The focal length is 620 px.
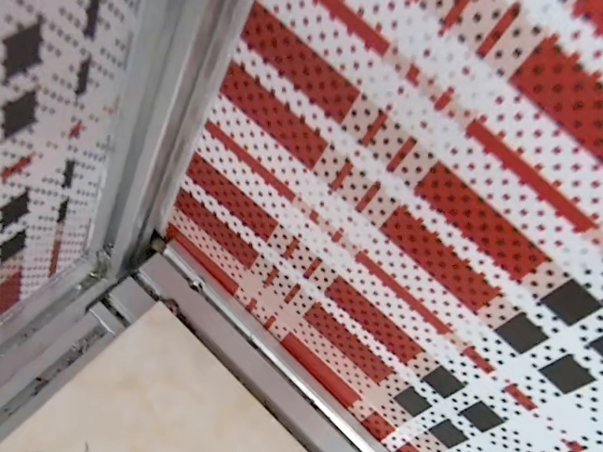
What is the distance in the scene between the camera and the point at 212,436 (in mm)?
373

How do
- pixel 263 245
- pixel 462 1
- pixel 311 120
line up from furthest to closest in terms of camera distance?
pixel 263 245 > pixel 311 120 > pixel 462 1

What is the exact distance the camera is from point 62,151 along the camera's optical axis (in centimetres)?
33.5

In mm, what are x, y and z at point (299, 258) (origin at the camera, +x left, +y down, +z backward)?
(3, 21, -401)

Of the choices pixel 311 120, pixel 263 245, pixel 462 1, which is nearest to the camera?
pixel 462 1

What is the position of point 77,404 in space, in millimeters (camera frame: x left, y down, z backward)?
(134, 99, -348)

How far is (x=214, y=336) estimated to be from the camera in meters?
0.433

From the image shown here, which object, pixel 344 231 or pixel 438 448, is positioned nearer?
pixel 344 231

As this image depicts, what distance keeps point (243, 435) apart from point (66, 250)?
0.175 m

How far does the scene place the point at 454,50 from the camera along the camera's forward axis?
0.289 metres

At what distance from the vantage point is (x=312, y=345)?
442 millimetres

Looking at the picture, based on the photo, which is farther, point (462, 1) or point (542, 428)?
point (542, 428)

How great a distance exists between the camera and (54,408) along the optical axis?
340 millimetres

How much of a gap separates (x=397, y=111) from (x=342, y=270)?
0.343 ft

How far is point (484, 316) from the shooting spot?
0.352 meters

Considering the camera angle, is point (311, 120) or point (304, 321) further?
point (304, 321)

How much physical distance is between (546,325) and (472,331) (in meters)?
0.040

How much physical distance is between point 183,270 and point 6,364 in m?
0.142

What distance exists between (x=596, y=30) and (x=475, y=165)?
0.070 m

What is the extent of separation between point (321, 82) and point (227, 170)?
89 mm

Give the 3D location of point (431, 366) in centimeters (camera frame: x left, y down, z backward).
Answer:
(-7.8, 8.3, -39.2)

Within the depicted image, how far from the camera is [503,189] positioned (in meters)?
0.310

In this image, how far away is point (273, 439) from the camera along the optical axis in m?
0.390
